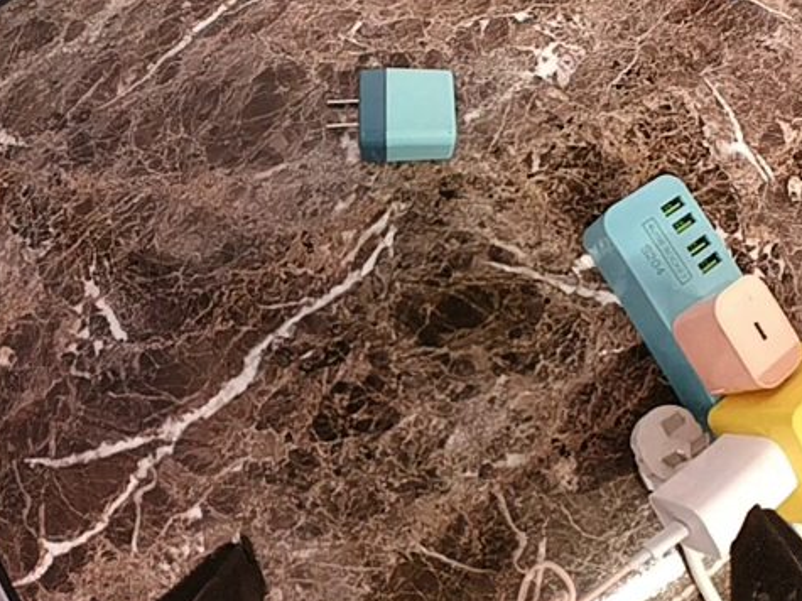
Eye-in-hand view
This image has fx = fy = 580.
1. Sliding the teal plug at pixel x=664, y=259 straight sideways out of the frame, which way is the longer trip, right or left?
left
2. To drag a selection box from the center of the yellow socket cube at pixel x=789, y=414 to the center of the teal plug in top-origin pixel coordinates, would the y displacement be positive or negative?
negative
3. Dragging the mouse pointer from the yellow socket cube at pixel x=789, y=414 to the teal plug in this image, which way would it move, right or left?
left
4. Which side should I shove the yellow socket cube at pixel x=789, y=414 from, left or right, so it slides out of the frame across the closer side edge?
left
